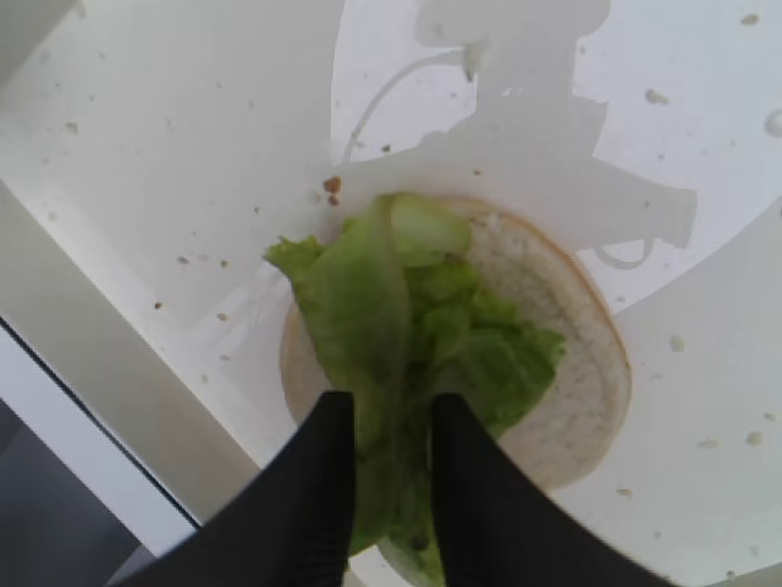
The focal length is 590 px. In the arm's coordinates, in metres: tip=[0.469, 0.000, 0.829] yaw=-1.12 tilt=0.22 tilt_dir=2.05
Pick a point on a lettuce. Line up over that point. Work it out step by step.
Lettuce: pixel (409, 349)
Going straight down, the gripper lands at: (400, 420)
Gap right in the image ≈ 0.000 m
Gap up in the image ≈ 0.013 m
Image right, in the arm's axes = (cos(yaw), sin(yaw)) = (cos(-1.12), sin(-1.12)) = (0.436, -0.900)
Image up, in the arm's axes = (-sin(yaw), cos(yaw)) = (0.900, 0.436)
Move = gap right × image right + gap up × image up = 0.000 × (0.436, -0.900) + 0.013 × (0.900, 0.436) = (0.012, 0.006) m
Goal = tip + move = (0.469, 0.000) + (0.012, 0.006) = (0.481, 0.006) m
Length of the move = √(0.012² + 0.006²) = 0.013 m
Already lined up (within 0.02 m)? 0.013 < 0.02, so yes
